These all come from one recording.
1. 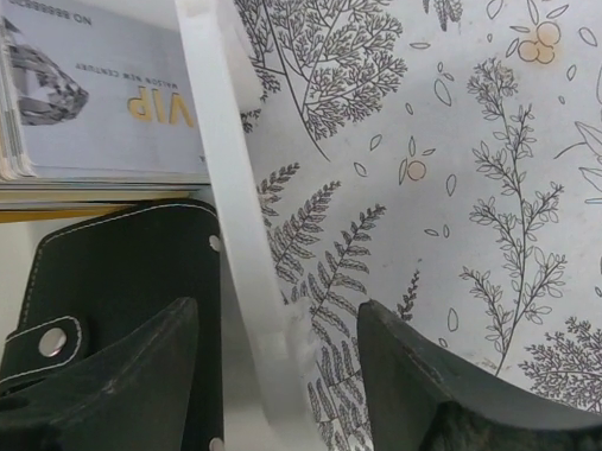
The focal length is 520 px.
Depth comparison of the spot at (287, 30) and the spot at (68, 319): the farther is the spot at (287, 30).
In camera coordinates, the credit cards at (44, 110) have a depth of 0.140 m.
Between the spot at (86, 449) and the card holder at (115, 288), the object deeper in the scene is the card holder at (115, 288).
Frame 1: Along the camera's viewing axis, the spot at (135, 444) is 0.085 m out.
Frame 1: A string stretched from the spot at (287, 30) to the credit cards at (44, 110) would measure 0.108 m.
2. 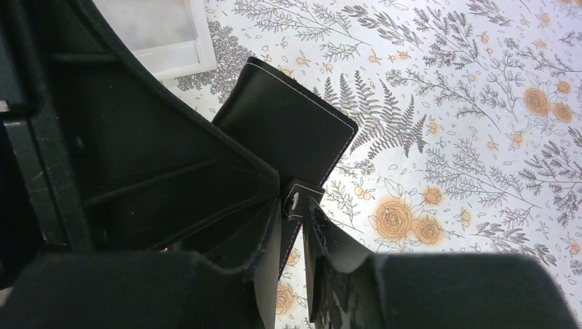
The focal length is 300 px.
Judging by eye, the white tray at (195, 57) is 0.272 m from the camera.
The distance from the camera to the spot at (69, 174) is 0.074 m.
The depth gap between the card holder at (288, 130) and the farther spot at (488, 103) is 0.234 m.
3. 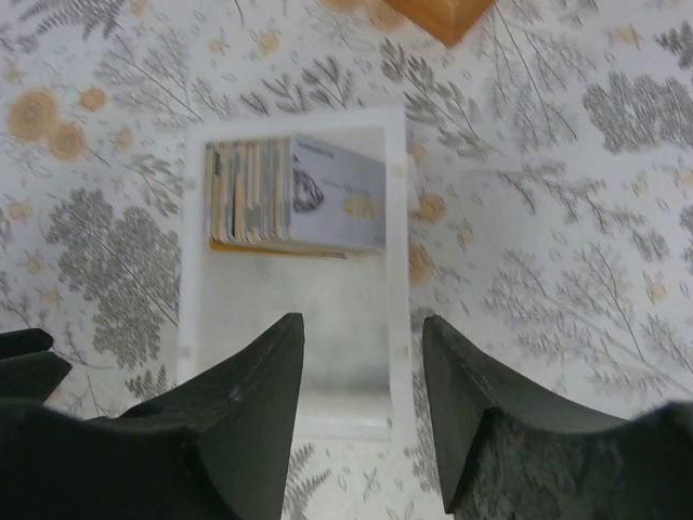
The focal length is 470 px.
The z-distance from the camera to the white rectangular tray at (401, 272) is 0.231 m.
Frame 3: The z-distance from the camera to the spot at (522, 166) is 0.293 m.
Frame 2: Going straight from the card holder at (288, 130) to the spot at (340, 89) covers 0.219 m.
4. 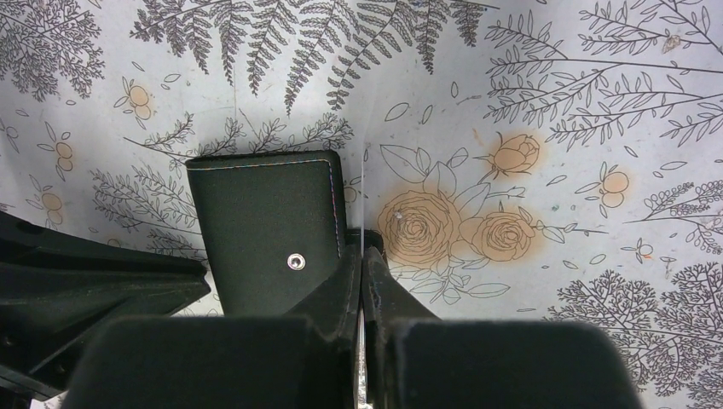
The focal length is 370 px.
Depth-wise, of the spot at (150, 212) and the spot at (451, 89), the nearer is the spot at (451, 89).
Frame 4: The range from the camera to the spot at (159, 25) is 0.168 m.
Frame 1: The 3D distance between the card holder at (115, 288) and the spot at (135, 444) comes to 0.100 m.
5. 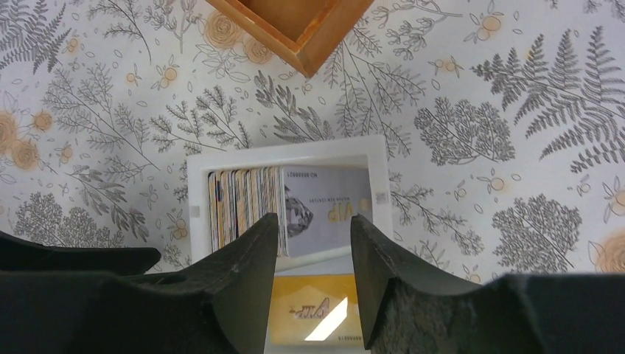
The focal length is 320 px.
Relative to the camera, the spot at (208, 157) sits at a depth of 0.192 m.
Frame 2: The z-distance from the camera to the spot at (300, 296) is 0.279 m.
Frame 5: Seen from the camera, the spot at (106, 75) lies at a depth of 0.302 m.
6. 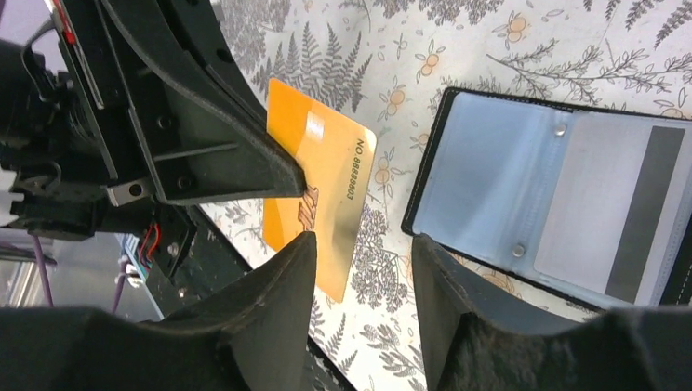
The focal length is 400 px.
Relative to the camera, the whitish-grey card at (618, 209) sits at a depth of 0.191 m.
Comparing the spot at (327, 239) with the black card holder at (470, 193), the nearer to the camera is the spot at (327, 239).
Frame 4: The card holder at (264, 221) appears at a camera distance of 0.176 m.
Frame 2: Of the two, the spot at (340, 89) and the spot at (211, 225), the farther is the spot at (340, 89).
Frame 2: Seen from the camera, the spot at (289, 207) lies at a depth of 0.145 m.
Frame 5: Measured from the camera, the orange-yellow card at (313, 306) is 0.250 m away.
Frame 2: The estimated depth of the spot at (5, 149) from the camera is 0.068 m.
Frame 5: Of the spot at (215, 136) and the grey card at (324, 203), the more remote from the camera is the spot at (215, 136).
